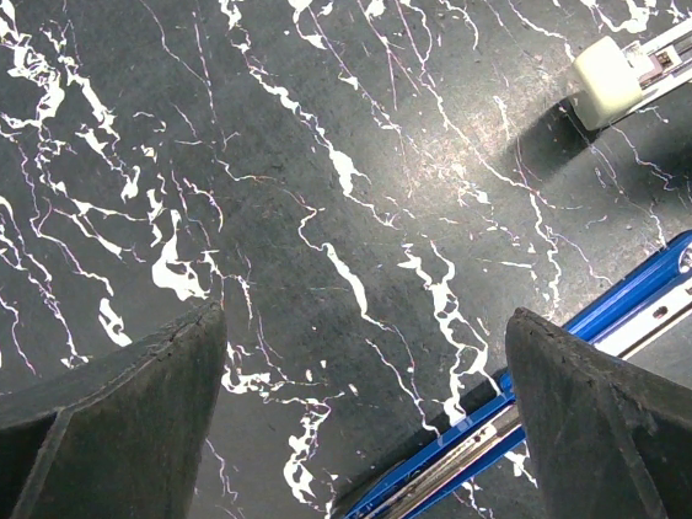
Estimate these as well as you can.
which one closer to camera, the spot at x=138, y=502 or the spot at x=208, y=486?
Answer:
spot at x=138, y=502
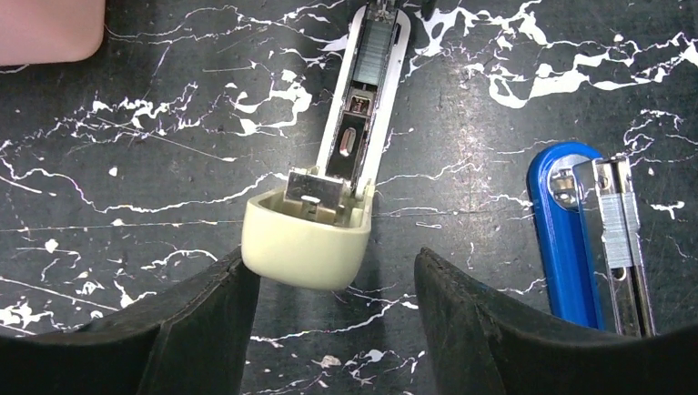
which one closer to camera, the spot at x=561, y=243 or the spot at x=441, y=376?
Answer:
spot at x=441, y=376
